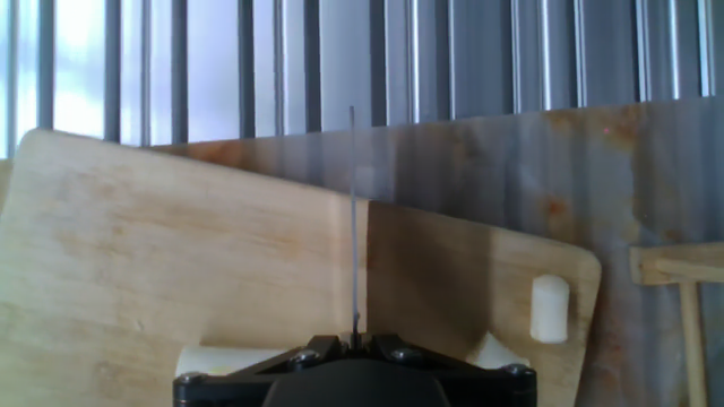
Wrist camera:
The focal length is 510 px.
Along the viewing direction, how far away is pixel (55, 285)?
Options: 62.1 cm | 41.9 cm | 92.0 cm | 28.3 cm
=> 28.3 cm
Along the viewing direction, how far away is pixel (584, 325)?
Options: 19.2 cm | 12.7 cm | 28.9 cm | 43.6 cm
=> 28.9 cm
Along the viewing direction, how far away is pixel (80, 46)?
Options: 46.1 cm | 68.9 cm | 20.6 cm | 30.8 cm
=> 30.8 cm
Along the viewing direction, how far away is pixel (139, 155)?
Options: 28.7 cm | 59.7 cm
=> 28.7 cm
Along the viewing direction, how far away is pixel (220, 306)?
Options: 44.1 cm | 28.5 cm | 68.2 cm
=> 28.5 cm
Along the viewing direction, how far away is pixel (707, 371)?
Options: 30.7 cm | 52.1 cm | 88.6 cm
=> 30.7 cm
